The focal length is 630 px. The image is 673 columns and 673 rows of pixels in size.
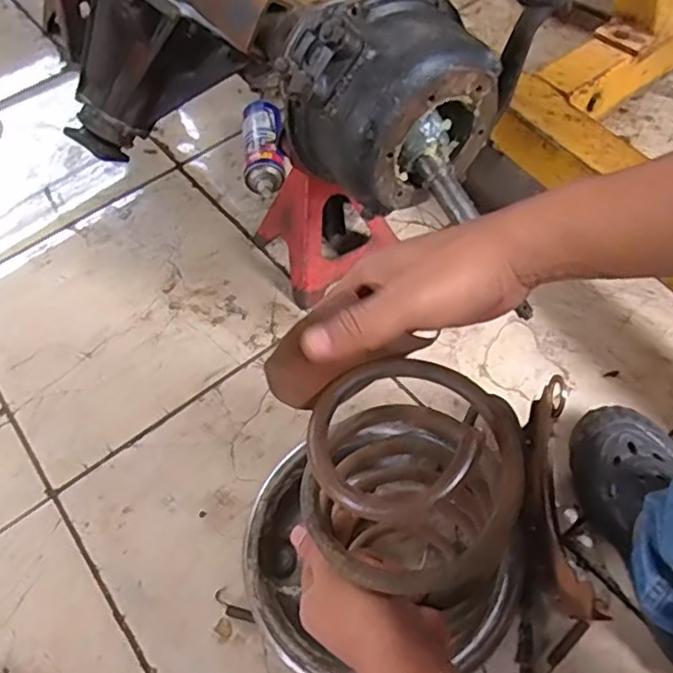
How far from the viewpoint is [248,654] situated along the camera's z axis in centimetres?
62.5

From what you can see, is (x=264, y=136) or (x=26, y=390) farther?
(x=264, y=136)

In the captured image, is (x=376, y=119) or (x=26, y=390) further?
(x=26, y=390)

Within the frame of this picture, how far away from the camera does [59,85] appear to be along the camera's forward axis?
118.9 centimetres

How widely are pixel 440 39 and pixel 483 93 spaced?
0.066m

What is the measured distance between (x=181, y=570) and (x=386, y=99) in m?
0.517

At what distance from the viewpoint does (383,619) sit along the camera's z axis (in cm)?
35.8

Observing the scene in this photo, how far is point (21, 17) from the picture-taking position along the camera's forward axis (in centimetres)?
132.1

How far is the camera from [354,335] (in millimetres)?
313

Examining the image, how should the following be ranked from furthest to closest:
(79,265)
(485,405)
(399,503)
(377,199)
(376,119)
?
(79,265)
(377,199)
(376,119)
(485,405)
(399,503)

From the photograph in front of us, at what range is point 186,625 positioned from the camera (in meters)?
0.644

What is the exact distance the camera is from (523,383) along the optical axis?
0.778m

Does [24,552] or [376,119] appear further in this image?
[24,552]

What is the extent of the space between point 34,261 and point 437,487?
802 mm

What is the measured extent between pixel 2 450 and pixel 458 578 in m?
0.640

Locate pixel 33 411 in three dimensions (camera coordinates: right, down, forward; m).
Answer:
(-0.388, 0.096, 0.804)

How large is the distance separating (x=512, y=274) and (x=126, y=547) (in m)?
0.561

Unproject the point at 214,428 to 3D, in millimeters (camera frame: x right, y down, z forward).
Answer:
(-151, 114, 776)

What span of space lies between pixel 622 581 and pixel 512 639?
0.419 feet

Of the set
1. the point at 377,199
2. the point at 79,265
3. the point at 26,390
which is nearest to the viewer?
the point at 377,199

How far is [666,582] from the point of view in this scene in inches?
20.67

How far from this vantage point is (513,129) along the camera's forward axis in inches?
32.26

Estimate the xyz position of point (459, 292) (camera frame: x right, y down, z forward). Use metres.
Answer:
(0.062, -0.022, 0.319)
